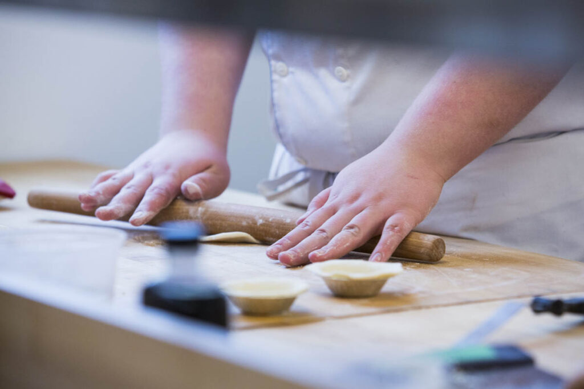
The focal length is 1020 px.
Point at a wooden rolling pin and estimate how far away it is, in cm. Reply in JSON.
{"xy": [241, 221], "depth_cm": 119.5}
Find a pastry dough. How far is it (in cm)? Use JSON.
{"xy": [230, 238], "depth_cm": 116.4}
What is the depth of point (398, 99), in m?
1.307
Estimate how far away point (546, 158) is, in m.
1.271
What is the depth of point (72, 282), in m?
0.847
